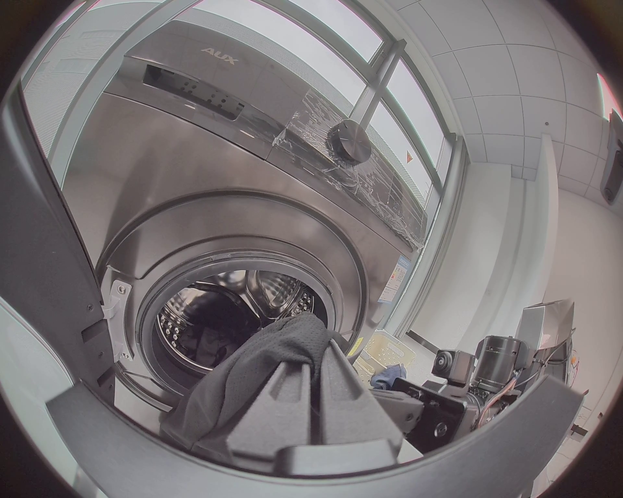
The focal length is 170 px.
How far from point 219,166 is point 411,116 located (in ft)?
6.618

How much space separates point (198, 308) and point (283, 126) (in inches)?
20.91

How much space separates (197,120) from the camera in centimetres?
11.5

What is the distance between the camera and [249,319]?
0.523 meters

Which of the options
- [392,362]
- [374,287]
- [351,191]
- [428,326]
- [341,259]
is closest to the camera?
[351,191]

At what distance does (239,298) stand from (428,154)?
2.201 m

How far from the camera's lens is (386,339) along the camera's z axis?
0.833 metres

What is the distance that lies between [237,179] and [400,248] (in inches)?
12.13

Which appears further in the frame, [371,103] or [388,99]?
[388,99]

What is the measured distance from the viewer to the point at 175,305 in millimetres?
402

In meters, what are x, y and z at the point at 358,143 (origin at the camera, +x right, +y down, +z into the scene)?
(0.059, -0.131, 0.187)

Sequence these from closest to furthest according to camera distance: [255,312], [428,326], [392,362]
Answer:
[255,312]
[392,362]
[428,326]

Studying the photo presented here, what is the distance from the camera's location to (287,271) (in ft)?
0.698

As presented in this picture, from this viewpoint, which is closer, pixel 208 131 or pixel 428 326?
pixel 208 131

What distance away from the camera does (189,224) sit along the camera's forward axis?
0.149 m

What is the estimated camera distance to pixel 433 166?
1.609 metres

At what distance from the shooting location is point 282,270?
208mm

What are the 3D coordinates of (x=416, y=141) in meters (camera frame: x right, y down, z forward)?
(1.069, -1.083, 1.359)

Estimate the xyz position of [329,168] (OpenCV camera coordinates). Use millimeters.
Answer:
(22, -95, 189)

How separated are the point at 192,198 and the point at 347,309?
296 mm

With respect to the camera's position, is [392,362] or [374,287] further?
[392,362]

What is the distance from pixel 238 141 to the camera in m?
0.140

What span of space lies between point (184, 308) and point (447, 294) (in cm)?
256.4
